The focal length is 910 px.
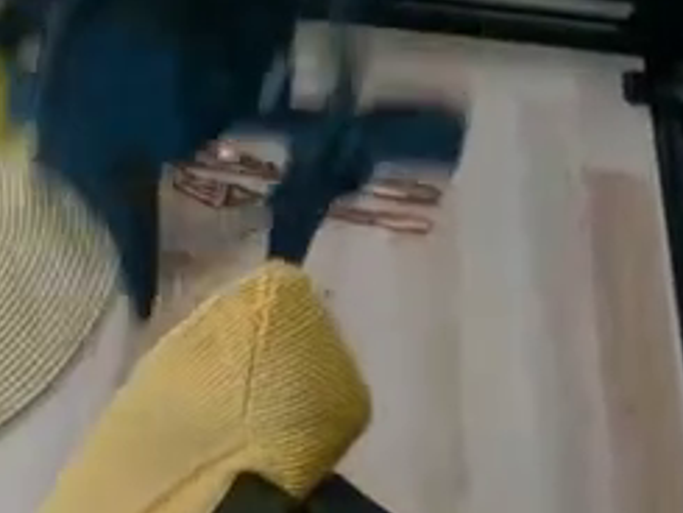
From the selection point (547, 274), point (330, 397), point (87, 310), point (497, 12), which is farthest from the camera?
point (497, 12)

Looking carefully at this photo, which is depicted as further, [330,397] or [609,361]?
[609,361]

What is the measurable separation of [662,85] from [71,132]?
51.6 cm

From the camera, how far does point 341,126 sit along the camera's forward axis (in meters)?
0.318

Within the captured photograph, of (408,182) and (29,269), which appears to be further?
(408,182)

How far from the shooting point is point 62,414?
0.505 metres

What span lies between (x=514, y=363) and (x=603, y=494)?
0.303 ft

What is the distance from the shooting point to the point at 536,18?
2.342 ft

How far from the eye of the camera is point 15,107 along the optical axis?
0.331 meters

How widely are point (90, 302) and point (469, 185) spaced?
26.8cm

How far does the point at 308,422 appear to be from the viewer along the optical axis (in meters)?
0.104

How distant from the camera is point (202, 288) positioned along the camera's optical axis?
0.565 metres

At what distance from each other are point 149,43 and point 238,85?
32 mm

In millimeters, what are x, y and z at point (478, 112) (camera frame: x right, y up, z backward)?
(93, 99, -677)

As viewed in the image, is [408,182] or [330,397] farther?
[408,182]

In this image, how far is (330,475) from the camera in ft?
0.341

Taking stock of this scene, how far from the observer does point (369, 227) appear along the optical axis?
61.0 cm

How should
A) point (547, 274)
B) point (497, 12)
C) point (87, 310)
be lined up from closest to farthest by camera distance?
point (87, 310) → point (547, 274) → point (497, 12)

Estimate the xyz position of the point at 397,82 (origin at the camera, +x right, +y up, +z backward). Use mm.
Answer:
(36, 123, -680)

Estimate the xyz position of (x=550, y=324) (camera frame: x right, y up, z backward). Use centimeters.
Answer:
(12.9, -4.5, -59.5)

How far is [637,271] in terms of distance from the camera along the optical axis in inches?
24.71

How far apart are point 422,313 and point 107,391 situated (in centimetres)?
20.3

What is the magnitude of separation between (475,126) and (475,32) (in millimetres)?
86
